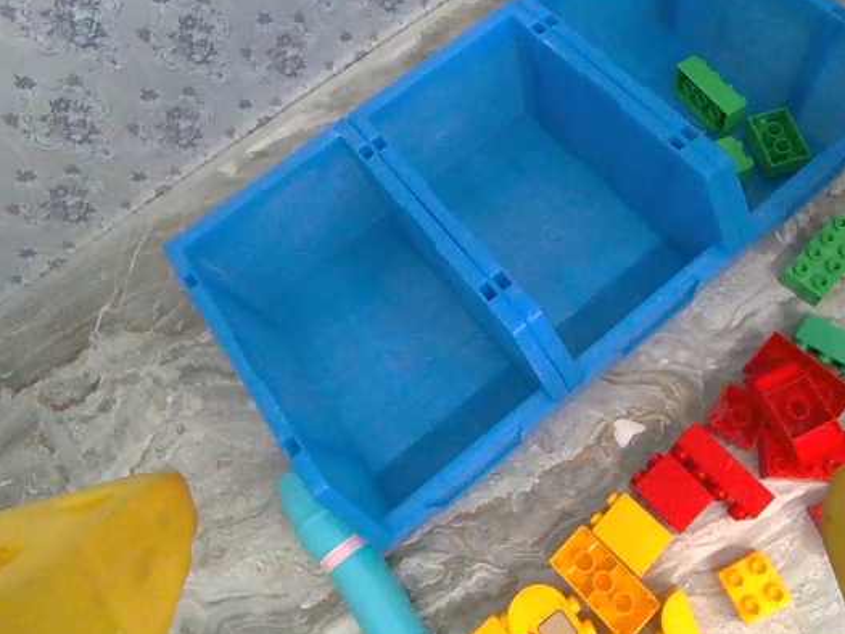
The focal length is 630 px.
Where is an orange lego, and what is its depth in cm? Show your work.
Position in the image: (610, 589)
Edges: (586, 603), (623, 565)
Span in pixels = √((623 − 586)² + (603 − 565)²) = 53 px
Real span ≈ 3.3 cm
Distance = focal length × real span / span in pixels = 630 × 3.3 / 53 = 39.2 cm
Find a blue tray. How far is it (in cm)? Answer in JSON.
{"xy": [338, 274], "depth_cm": 51.5}
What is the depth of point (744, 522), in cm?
40.7
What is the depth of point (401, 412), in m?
0.464
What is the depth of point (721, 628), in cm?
38.6
